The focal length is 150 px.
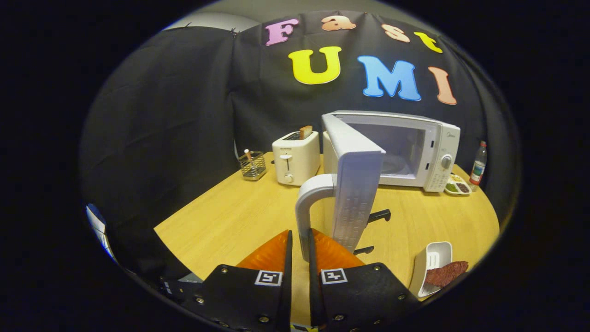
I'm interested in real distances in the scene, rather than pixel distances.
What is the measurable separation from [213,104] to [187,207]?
0.714 meters

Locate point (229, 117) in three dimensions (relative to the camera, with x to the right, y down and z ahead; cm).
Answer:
(-47.5, -42.7, 88.8)

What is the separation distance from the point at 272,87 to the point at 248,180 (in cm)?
66.7

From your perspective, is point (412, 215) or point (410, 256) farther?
point (412, 215)

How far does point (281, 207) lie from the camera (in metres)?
0.411

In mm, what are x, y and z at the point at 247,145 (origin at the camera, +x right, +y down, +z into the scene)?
(-372, -215, 1025)

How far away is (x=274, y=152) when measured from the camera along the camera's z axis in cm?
48.7

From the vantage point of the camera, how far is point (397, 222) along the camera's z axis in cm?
28.1

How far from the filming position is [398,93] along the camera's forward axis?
22.33 inches

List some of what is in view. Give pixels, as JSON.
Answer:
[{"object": "reddish-brown food slab", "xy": [446, 273]}]

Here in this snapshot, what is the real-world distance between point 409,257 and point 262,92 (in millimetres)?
1093

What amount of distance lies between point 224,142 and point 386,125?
0.936m

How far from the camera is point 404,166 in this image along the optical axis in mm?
432

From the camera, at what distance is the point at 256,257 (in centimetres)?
8.9

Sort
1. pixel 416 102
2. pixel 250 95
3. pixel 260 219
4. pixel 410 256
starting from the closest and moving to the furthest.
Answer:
pixel 410 256 → pixel 260 219 → pixel 416 102 → pixel 250 95

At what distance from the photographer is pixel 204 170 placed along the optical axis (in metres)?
0.810

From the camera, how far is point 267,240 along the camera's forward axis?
11.78 inches

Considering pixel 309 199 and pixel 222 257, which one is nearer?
pixel 309 199
